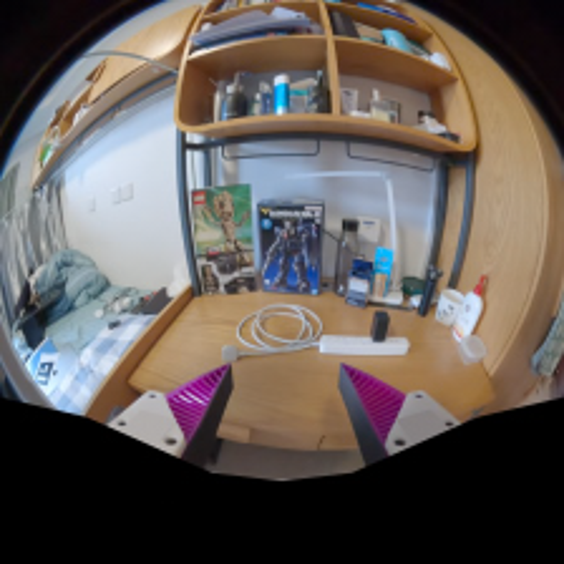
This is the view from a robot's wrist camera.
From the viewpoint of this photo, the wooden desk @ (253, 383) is 0.424 m away.
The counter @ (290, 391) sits 0.407 m from the camera.
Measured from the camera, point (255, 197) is 0.777 m away.
